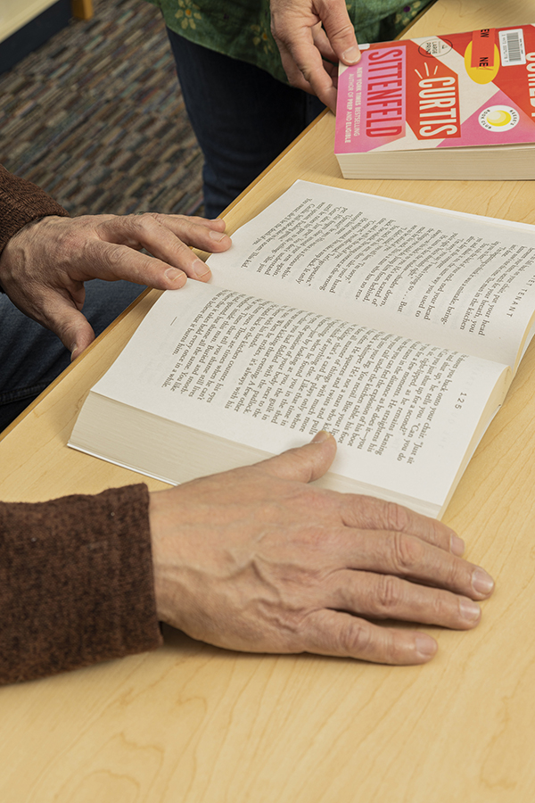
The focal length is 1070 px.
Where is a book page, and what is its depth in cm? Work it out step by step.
Position in the image: (306, 385)
Endpoints: (127, 346), (477, 425)
Size in pixels = √((477 − 127)² + (425 − 346)²) = 359 px
True size ≈ 21.5 cm
Distance = focal length × true size ÷ size in pixels = 1070 × 21.5 ÷ 359 = 64.1 cm
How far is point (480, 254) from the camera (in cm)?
71.2
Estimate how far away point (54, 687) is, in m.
0.579
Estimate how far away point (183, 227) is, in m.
0.757
